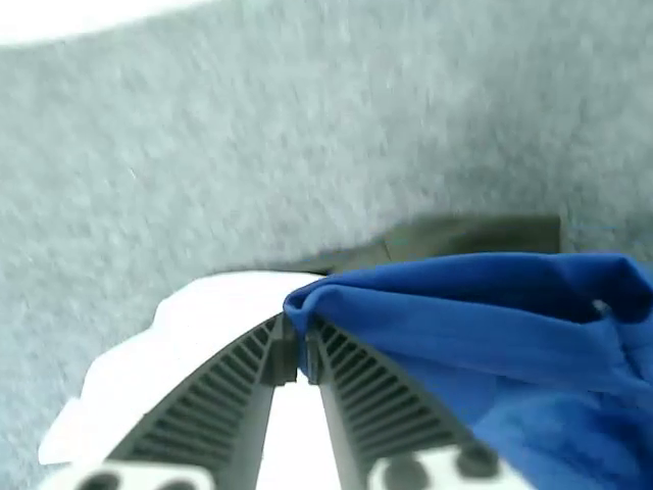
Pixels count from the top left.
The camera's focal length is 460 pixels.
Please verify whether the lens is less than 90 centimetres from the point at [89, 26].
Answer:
Yes
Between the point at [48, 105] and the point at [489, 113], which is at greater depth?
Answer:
The point at [48, 105]
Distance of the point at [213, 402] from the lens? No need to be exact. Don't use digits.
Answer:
Nine centimetres
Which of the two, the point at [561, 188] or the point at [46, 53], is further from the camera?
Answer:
The point at [46, 53]
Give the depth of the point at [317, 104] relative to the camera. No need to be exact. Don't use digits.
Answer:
Thirty-two centimetres
